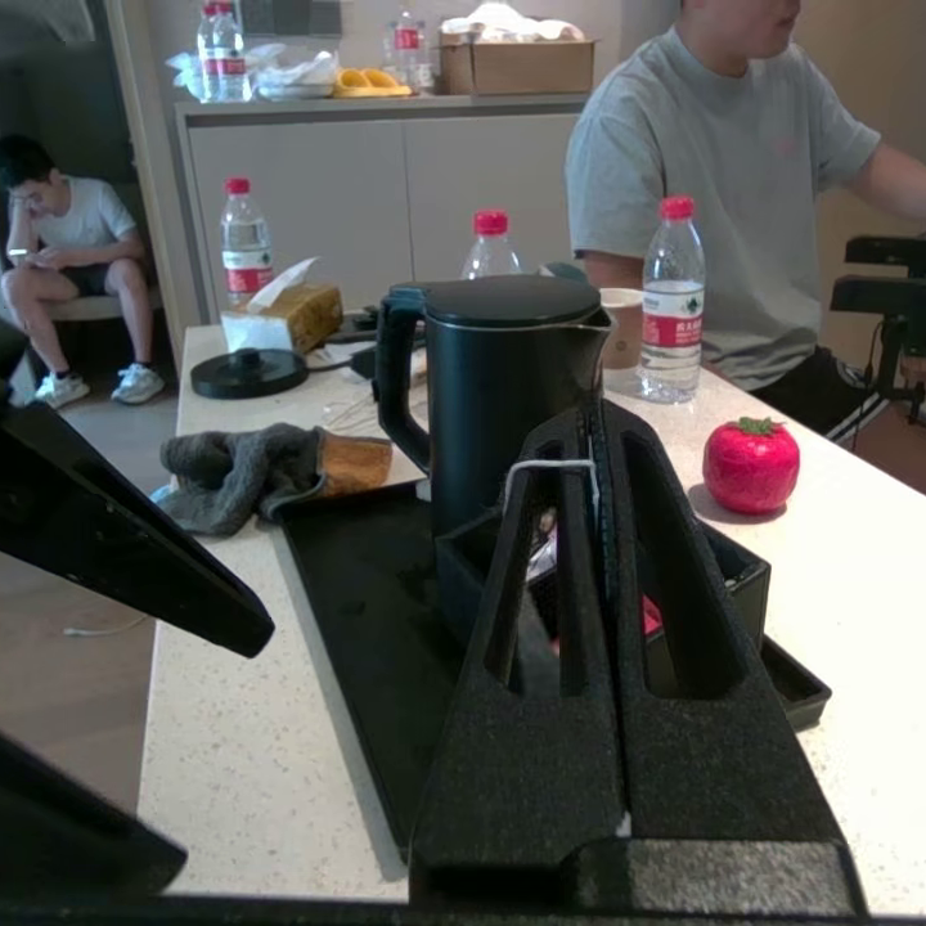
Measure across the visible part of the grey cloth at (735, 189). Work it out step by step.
True span ≈ 47.2 cm
Edges: (605, 81), (817, 257)
Span in pixels = sqrt((817 - 605)^2 + (257 - 81)^2) = 276 px
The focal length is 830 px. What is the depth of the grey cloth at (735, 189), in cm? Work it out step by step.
Distance = focal length * true span / span in pixels = 830 * 47.2 / 276 = 141.9 cm
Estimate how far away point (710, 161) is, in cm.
130.0
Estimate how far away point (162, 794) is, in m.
0.423
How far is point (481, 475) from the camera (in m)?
0.563
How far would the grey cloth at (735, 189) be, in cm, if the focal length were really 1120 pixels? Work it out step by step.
Distance = focal length * true span / span in pixels = 1120 * 47.2 / 276 = 191.5 cm
